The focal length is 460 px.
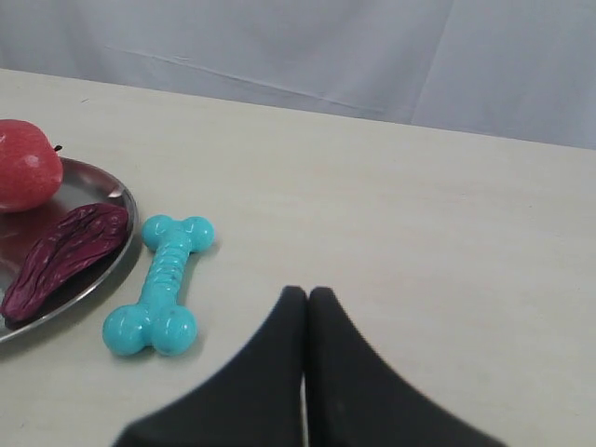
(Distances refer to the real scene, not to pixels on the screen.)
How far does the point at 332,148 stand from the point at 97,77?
715 mm

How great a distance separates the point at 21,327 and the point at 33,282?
36 millimetres

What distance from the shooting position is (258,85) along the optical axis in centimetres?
103.9

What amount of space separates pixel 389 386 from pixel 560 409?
0.300 metres

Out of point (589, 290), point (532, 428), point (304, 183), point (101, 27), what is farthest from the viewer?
point (101, 27)

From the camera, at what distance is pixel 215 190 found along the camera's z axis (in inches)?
19.01

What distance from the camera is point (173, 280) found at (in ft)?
1.107

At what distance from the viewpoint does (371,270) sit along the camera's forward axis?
400 mm

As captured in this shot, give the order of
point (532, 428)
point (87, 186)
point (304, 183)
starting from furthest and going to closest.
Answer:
point (304, 183)
point (87, 186)
point (532, 428)

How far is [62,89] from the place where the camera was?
663 mm

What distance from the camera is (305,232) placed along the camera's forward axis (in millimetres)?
436

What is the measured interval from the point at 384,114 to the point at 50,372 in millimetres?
871

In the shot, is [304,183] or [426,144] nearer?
[304,183]

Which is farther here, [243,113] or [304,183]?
[243,113]

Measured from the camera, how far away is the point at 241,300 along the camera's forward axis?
35.8 centimetres

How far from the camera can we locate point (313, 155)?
1.856 feet

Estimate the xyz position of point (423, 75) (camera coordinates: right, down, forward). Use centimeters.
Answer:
(26.2, -26.8, 96.0)

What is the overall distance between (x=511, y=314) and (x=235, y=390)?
36.0 cm

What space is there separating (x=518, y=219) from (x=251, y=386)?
48.3 centimetres

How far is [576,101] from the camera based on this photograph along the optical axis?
0.932 meters

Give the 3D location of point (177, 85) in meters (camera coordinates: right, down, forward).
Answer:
(-0.274, -0.273, 1.054)

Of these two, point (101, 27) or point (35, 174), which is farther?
point (101, 27)

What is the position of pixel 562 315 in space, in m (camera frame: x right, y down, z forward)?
(0.216, 0.090, 0.377)
